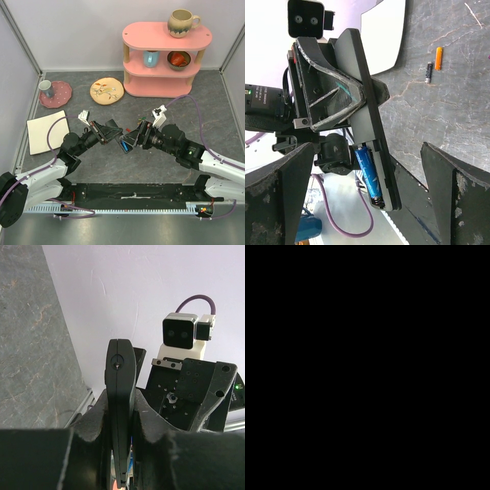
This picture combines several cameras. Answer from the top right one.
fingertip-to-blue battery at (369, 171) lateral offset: 2mm right
